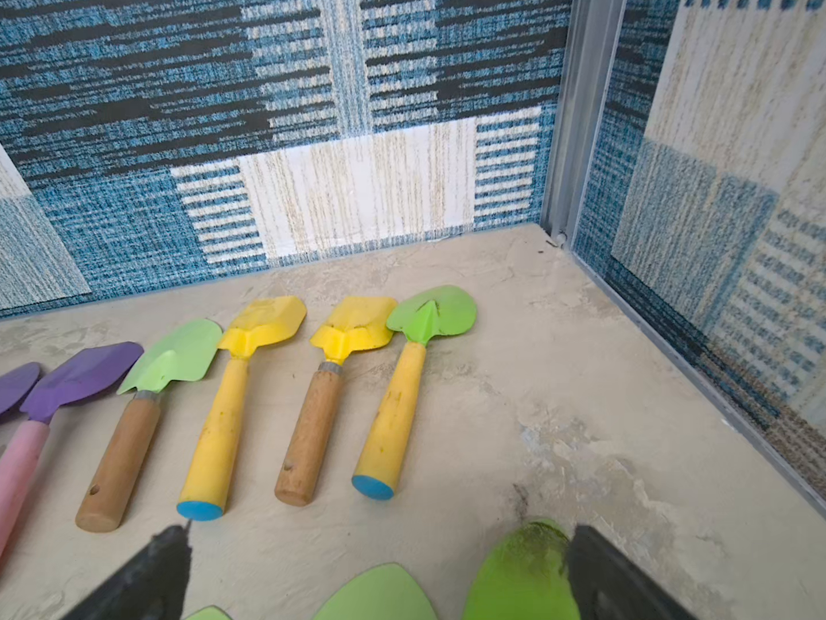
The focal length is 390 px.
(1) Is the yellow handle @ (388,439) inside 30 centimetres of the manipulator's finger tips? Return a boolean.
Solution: true
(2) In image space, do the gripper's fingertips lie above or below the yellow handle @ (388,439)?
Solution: below
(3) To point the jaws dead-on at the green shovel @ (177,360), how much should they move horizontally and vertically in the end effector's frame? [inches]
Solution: left: 6.6 inches; down: 2.7 inches
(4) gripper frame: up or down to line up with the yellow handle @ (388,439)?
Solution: down
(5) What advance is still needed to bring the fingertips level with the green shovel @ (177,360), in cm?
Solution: around 20.8 centimetres
